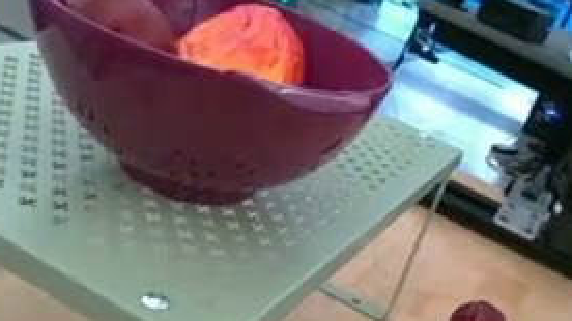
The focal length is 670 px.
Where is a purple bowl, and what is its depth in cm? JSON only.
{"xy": [214, 133], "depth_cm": 23.1}
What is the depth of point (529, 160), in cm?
100.4
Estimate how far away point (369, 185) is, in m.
0.372
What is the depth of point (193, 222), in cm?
27.4
